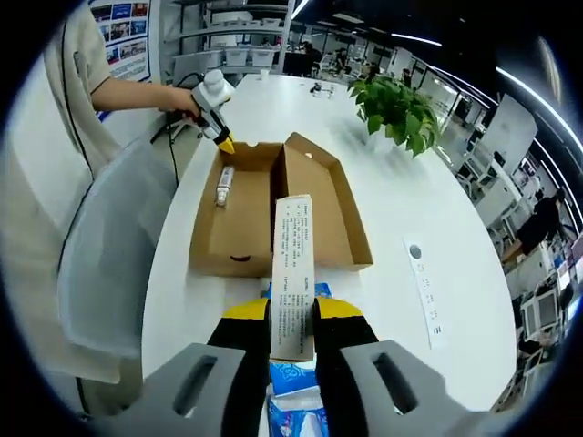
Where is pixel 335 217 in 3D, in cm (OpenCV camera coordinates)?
(9.3, 0.4, 40.5)

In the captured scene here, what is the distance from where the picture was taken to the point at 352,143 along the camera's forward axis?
2.233 feet

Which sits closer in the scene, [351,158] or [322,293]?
[322,293]

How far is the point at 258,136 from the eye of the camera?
2.011 feet

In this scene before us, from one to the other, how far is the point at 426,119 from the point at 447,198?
336 millimetres

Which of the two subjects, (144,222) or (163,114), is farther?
(163,114)

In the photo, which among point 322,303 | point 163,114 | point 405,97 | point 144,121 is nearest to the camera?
point 322,303

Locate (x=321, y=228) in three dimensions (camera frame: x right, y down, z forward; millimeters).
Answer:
(52, 25, 345)

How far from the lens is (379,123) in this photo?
512 mm

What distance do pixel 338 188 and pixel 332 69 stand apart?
19.770 feet

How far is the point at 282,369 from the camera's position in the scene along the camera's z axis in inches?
8.16

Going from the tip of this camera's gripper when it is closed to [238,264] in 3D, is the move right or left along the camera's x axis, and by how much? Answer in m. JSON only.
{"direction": "left", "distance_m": 0.091}

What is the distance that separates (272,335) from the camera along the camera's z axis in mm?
99

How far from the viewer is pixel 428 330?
0.924 ft

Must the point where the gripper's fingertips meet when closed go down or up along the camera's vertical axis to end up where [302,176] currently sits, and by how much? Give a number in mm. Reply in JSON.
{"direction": "up", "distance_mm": 139}

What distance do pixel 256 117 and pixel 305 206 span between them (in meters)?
0.704

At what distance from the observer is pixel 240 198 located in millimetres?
428

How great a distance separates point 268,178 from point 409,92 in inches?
21.66

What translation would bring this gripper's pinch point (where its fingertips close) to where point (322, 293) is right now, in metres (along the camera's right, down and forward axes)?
(0.036, 0.070, 0.158)

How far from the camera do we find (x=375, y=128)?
0.522m

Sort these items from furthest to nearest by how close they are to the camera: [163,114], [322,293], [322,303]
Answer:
[163,114] → [322,293] → [322,303]

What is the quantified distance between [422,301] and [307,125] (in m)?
0.723

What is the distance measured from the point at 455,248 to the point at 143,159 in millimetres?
887

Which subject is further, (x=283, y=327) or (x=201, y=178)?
(x=201, y=178)

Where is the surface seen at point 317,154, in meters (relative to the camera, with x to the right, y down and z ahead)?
(0.065, -0.157, 0.476)

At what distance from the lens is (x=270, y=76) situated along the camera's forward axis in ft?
4.189

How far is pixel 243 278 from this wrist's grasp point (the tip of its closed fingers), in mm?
223
